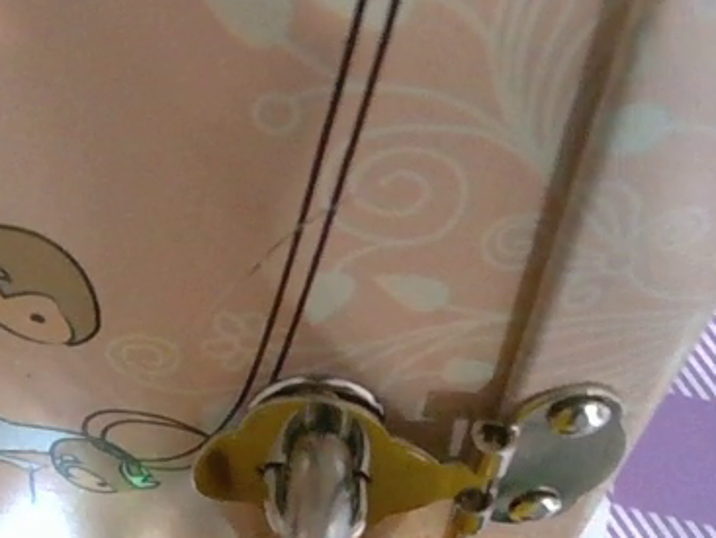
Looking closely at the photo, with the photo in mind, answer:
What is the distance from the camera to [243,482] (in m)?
0.076

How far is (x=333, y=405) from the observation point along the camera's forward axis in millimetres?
67

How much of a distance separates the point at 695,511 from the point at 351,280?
22.80 inches

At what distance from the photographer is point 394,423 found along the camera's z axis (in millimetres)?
72

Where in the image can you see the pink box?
(267, 94)

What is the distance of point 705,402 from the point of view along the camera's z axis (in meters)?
0.575

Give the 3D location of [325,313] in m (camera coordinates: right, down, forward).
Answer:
(-0.003, 0.004, 0.064)

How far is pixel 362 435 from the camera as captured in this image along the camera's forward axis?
0.068 meters

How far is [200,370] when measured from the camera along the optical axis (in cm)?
6.9

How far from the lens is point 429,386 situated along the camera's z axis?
0.069 m

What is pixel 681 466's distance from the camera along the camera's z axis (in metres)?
0.566

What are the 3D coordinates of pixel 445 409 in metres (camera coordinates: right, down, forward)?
(0.008, 0.013, 0.071)

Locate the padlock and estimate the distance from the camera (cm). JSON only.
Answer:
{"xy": [315, 515], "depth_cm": 5.8}
